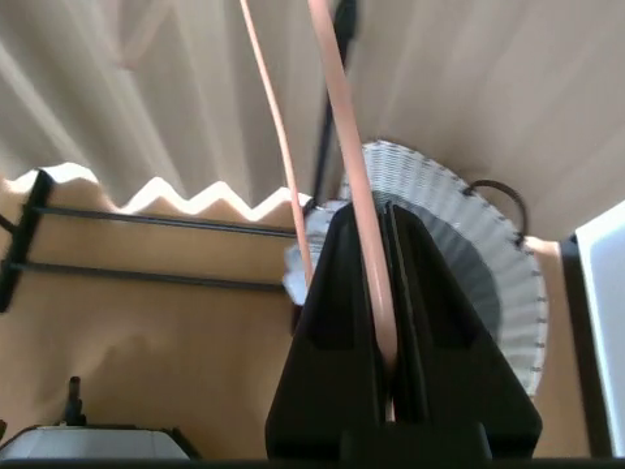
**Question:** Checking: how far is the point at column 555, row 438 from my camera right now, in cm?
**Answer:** 108 centimeters

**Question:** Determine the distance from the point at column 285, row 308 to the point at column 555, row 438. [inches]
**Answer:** 32 inches

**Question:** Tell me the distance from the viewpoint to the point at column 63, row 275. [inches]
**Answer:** 46 inches

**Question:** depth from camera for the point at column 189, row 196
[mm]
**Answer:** 1230 millimeters

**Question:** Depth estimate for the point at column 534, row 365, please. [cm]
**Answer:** 70 centimeters

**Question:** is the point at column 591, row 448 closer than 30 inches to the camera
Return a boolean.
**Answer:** false

